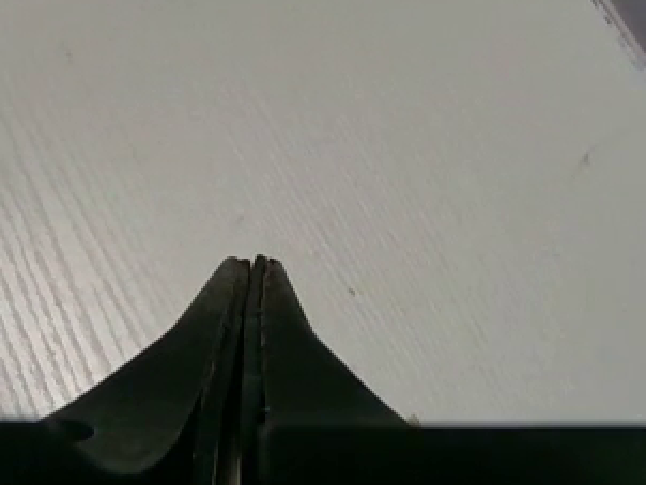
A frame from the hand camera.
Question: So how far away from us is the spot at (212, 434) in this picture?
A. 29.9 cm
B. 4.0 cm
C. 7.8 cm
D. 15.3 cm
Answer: C

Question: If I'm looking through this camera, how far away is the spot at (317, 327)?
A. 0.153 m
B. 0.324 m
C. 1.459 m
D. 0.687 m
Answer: B

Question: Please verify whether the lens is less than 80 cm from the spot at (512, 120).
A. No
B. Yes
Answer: B

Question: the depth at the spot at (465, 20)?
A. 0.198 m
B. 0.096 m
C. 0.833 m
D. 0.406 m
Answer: D

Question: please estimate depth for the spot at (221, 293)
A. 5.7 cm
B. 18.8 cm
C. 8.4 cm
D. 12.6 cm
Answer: D

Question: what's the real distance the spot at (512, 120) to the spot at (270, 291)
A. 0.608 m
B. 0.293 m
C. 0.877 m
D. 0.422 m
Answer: B

